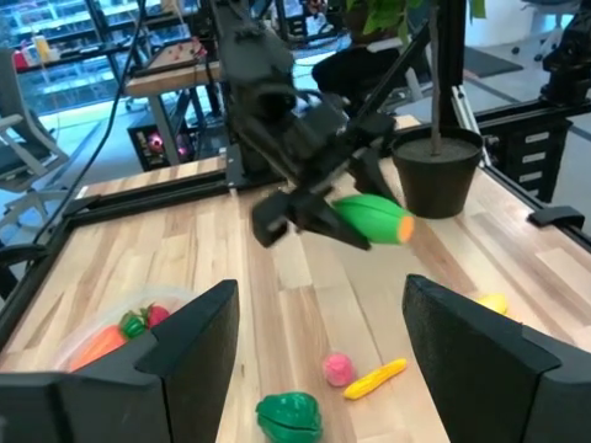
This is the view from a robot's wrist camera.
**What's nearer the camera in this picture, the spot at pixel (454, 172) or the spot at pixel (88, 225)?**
The closer one is the spot at pixel (454, 172).

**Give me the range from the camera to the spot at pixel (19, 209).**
Close to 253.5 cm.

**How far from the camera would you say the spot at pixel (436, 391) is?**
Estimated at 8.9 cm.

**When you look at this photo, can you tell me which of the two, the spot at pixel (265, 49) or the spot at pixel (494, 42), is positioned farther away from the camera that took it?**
The spot at pixel (494, 42) is the more distant one.

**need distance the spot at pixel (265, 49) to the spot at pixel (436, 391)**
Just about 35.3 cm.

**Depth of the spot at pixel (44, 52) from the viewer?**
Roughly 353.8 cm.

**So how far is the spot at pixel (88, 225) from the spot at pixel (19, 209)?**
About 229.9 cm.

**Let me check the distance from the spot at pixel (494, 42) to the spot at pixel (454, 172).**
Approximately 495.3 cm.

